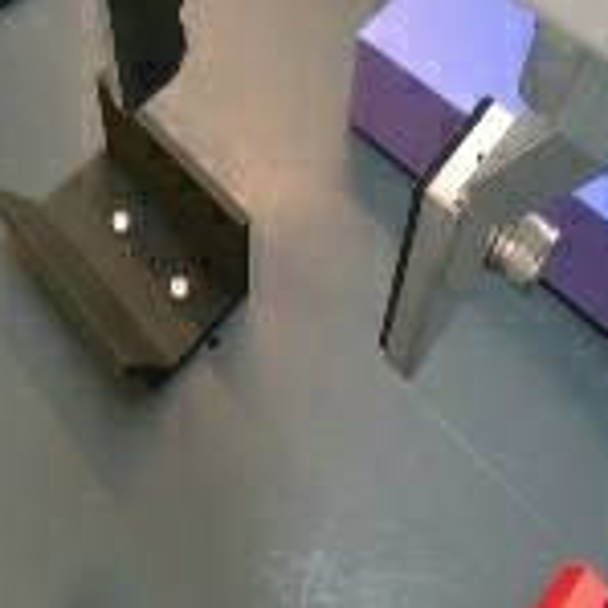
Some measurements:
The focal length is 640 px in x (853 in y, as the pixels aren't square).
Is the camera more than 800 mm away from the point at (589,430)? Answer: no
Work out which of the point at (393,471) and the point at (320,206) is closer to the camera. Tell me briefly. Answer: The closer one is the point at (393,471).
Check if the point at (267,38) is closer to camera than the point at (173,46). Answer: no
